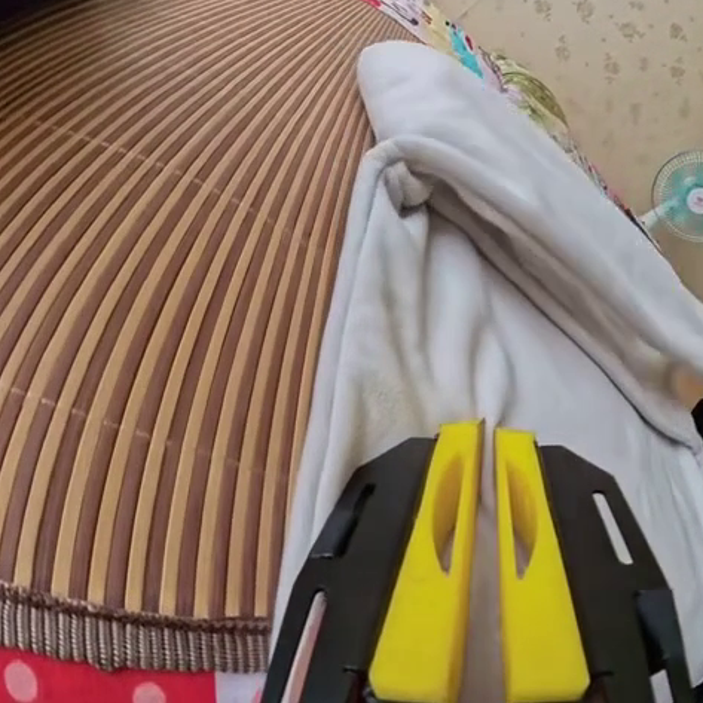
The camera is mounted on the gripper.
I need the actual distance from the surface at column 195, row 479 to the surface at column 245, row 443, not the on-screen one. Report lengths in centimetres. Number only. 2.4
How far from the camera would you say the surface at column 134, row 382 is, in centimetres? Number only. 14.8
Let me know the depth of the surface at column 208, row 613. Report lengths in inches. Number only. 4.5
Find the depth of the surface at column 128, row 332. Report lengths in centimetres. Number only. 15.8
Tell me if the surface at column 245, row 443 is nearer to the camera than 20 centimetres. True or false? true
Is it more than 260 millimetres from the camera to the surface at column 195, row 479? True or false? false
